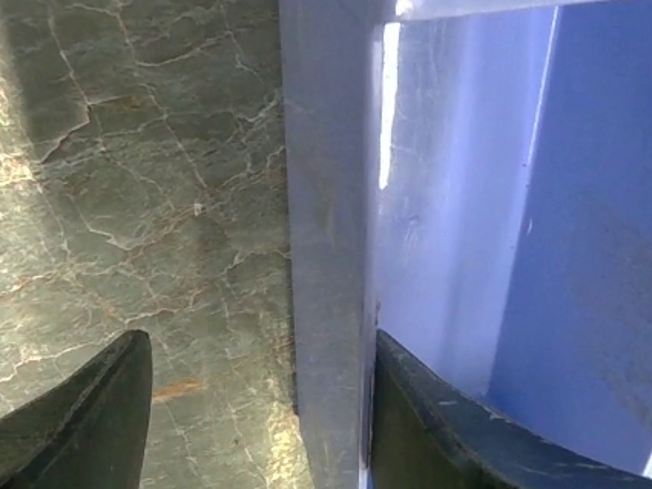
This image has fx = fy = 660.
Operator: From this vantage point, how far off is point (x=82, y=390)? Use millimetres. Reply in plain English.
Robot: The depth is 100 mm.
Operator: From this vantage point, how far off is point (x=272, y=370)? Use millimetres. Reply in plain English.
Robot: The depth is 213 mm.
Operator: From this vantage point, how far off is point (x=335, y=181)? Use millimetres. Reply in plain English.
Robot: The depth is 123 mm.
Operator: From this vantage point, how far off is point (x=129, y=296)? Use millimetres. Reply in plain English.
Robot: The depth is 182 mm.
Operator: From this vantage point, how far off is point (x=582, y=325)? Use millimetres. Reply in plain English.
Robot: The depth is 180 mm.
